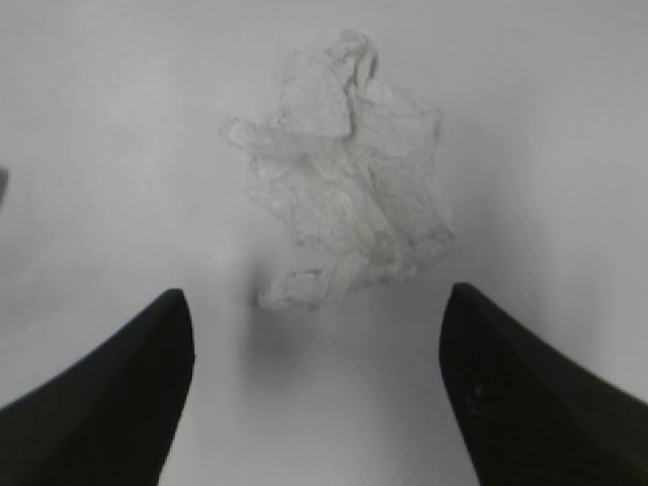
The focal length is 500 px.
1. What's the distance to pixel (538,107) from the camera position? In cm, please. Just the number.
21.1
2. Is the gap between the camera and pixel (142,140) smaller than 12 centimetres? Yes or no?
No
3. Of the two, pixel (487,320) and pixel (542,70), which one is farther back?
pixel (542,70)
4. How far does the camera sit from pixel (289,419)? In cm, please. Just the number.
22.0
